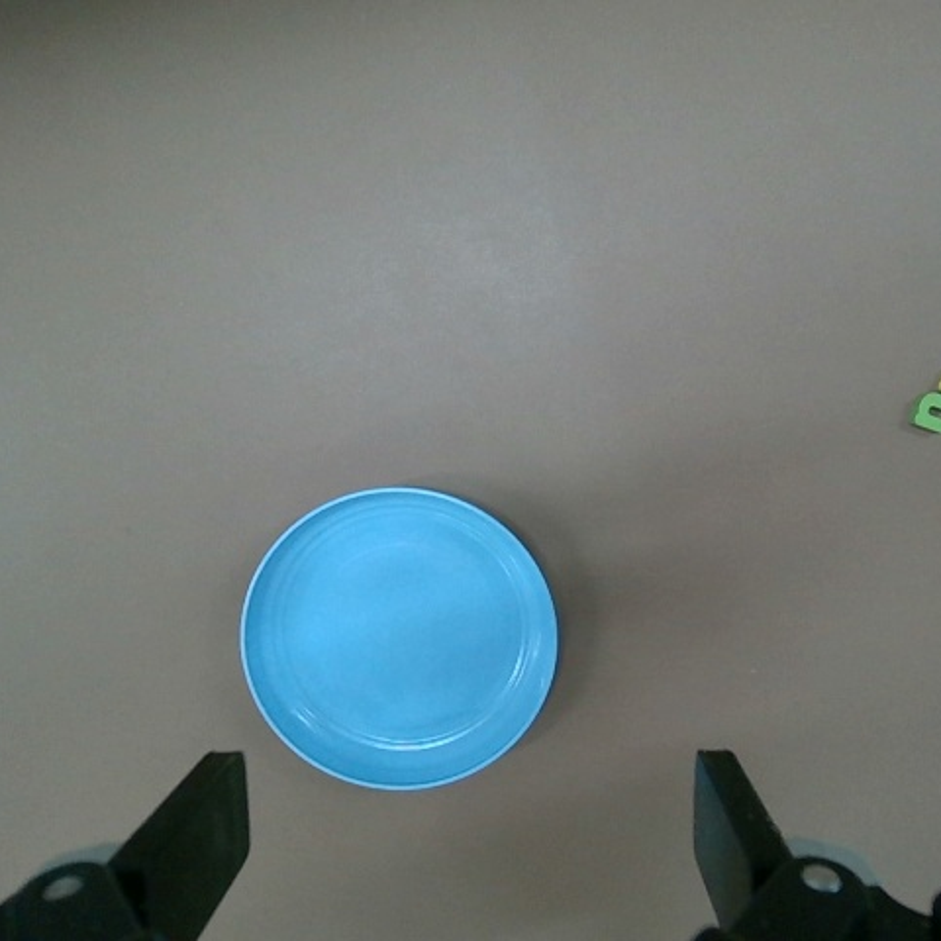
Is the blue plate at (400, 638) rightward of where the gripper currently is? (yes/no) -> No.
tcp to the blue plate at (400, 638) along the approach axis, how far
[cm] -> 32.3 cm.
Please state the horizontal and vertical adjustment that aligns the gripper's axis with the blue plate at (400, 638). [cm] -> Left: 6.9 cm, down: 6.9 cm.
